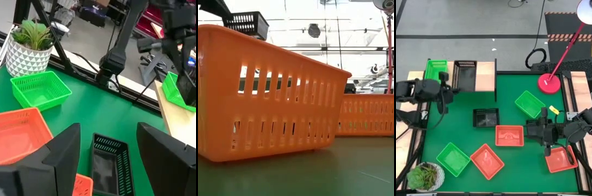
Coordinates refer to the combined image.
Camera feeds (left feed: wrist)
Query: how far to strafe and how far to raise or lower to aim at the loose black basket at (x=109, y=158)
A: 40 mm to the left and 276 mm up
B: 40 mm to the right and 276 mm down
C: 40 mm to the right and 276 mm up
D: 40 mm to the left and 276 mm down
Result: B
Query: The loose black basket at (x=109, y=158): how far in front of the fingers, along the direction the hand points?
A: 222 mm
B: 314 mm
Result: B
